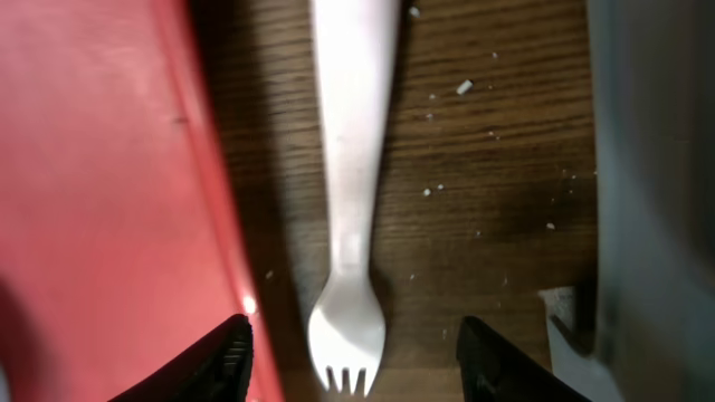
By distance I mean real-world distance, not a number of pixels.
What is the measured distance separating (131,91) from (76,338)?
0.103 m

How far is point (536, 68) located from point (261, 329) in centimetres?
11.8

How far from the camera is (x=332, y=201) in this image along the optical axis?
0.109 metres

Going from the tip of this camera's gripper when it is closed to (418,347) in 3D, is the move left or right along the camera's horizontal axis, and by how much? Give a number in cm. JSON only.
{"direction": "right", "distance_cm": 2.3}

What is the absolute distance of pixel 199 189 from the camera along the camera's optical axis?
0.367 feet

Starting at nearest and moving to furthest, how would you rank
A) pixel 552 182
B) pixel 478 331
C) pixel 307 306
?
pixel 478 331 → pixel 552 182 → pixel 307 306

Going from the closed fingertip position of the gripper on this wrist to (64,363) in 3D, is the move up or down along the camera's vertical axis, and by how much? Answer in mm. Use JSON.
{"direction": "down", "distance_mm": 31}

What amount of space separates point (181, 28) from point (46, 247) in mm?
93

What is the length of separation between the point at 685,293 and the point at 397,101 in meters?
0.100

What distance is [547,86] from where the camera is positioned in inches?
3.69

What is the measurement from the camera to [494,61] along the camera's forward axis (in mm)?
93

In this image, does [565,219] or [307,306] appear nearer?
[565,219]

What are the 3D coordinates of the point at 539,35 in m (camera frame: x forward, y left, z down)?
(0.089, -0.046, -0.041)

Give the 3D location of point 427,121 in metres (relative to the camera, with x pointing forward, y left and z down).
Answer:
(0.100, -0.020, -0.022)

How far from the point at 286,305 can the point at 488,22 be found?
0.106 m

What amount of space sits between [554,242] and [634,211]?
0.022 meters

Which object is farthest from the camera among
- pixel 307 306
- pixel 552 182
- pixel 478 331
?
pixel 307 306

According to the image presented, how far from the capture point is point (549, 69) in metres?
0.092

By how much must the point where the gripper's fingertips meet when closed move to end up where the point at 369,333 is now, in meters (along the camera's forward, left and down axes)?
(0.028, -0.005, 0.010)

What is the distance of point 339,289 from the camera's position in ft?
0.389

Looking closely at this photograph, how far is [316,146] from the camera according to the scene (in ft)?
0.346

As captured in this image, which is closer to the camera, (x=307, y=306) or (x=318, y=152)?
(x=318, y=152)

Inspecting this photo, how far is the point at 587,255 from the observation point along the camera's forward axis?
11.0 cm

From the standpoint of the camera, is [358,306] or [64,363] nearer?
[358,306]

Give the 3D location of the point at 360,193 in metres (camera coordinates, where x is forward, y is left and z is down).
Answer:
(0.107, -0.002, -0.002)

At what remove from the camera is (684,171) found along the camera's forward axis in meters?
0.093

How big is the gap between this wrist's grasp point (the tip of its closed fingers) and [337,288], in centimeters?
2.5
